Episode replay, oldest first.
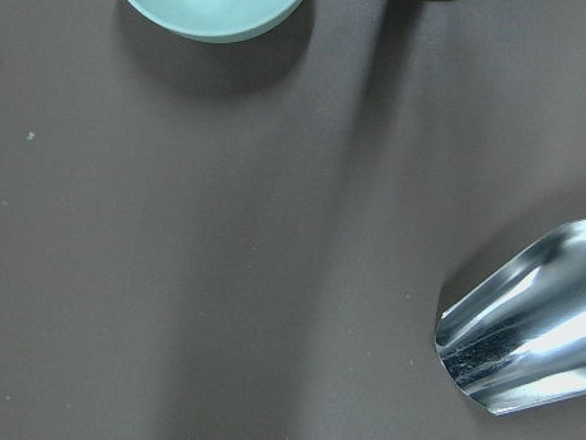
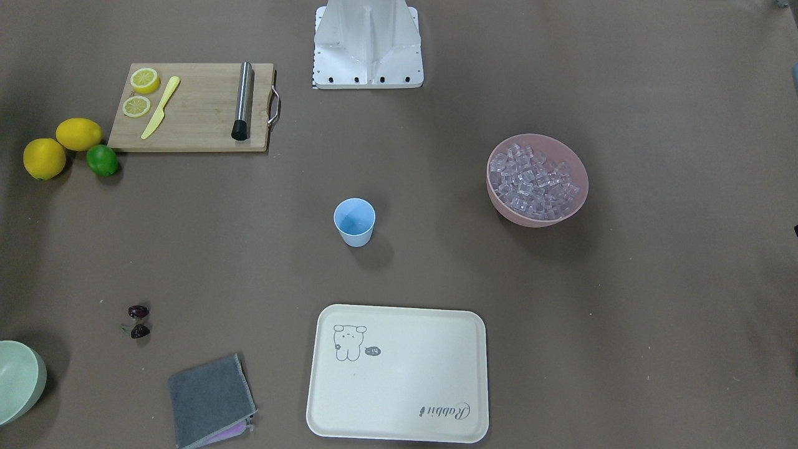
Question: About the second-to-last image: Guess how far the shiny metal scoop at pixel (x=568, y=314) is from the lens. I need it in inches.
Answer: Close to 13.9 inches.

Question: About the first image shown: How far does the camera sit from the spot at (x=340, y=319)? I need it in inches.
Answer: Somewhere near 15.0 inches.

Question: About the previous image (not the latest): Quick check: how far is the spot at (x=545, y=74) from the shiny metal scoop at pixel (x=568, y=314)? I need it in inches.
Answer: Best guess: 6.2 inches.

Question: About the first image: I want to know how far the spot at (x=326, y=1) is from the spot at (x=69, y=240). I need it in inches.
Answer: About 9.3 inches.

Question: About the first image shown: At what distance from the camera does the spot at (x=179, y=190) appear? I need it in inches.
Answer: 15.6 inches, roughly.

